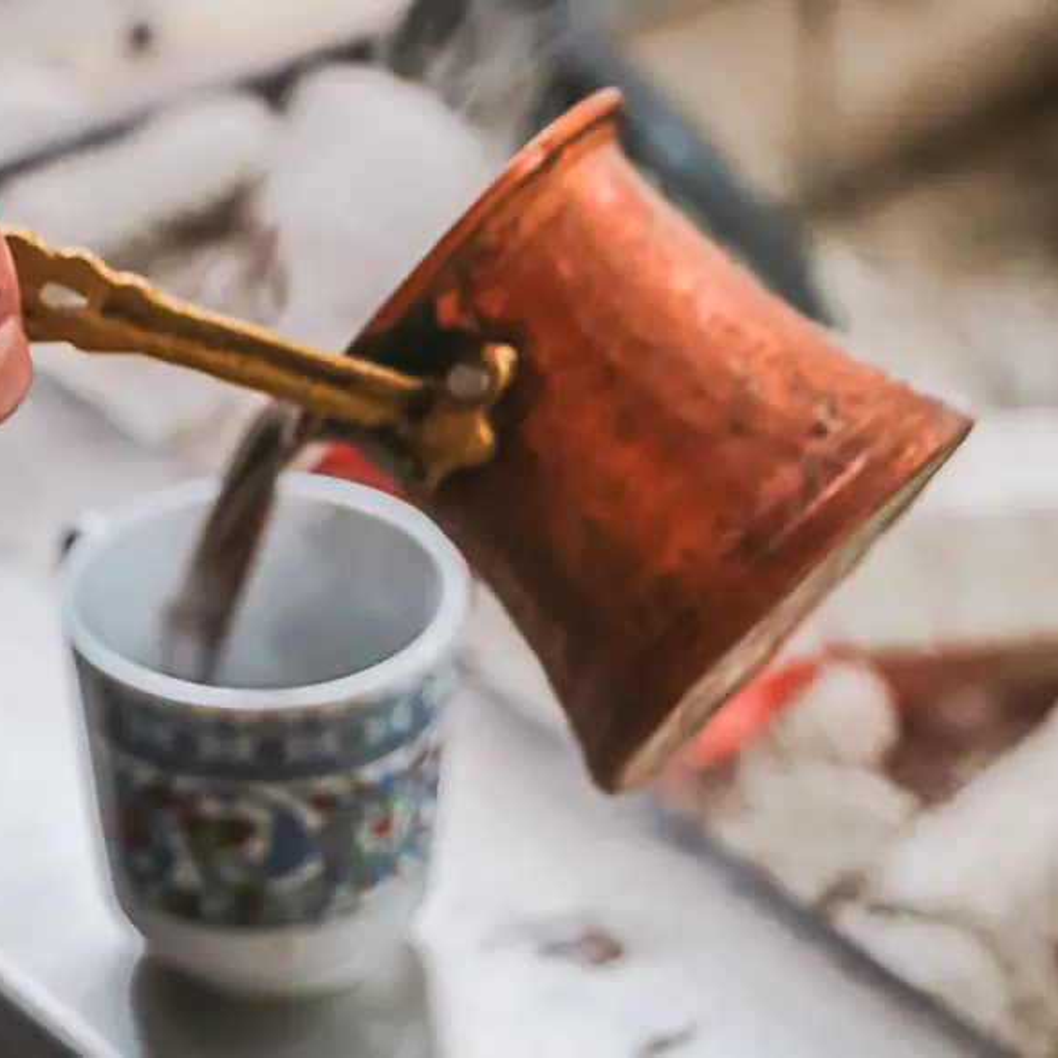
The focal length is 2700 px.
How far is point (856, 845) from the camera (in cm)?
53.2
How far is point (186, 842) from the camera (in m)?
0.43
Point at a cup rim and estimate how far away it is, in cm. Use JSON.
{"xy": [291, 696], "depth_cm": 40.9}
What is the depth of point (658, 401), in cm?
39.1
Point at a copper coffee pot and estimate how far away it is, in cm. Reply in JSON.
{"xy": [587, 430], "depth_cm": 39.3}
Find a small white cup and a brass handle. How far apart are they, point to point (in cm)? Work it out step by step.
Small white cup: at (280, 741), depth ~ 41.1 cm
Brass handle: at (244, 356), depth ~ 38.6 cm
Gap in the image plane ~ 5.7 cm
Depth gap = 41.1 - 38.6 = 2.5 cm
Distance = sqrt(gap in the image plane**2 + depth gap**2) = sqrt(5.7**2 + 2.5**2) = 6.2 cm
